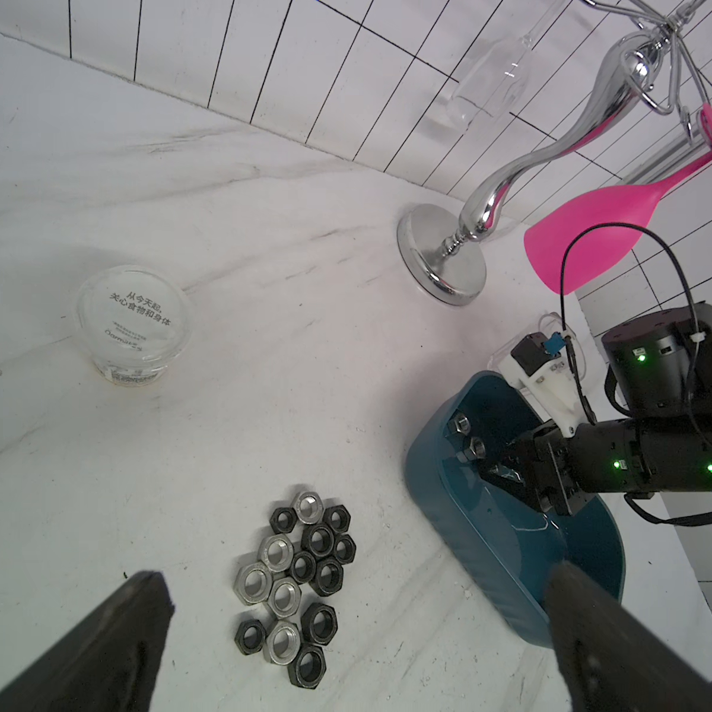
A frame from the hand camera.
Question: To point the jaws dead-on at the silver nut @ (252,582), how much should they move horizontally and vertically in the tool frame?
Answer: 0.067 m to the left, 0.177 m down

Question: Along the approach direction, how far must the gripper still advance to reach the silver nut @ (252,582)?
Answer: 0.127 m

